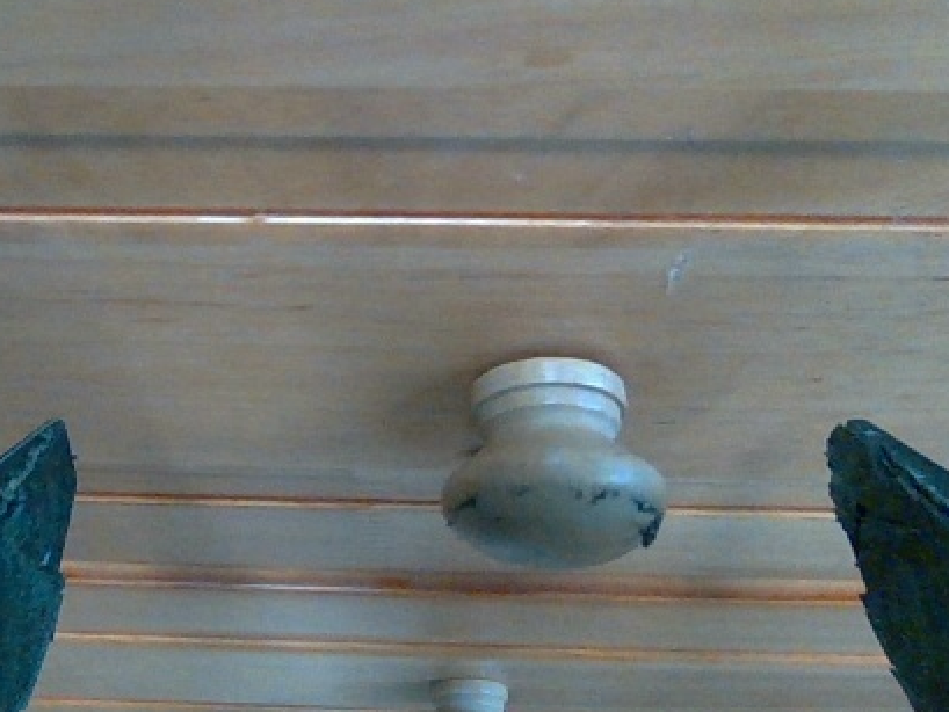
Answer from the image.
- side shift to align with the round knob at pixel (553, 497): 1 centimetre to the right
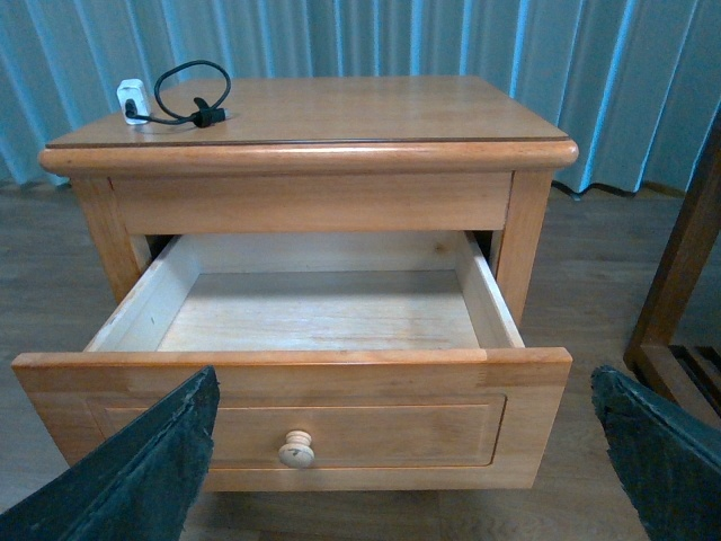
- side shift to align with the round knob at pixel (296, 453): 5 centimetres to the left
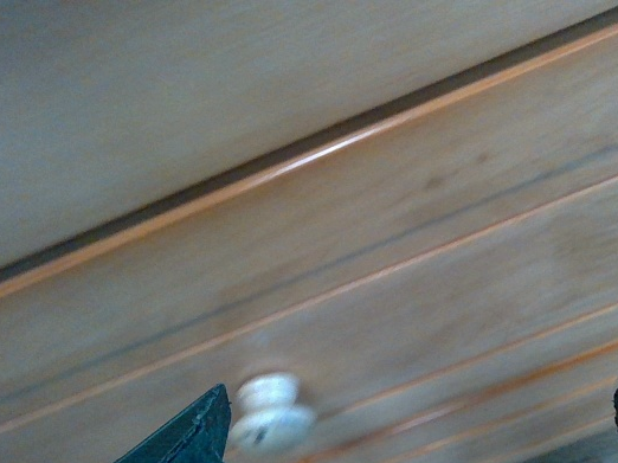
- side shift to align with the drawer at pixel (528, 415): 7 centimetres to the right
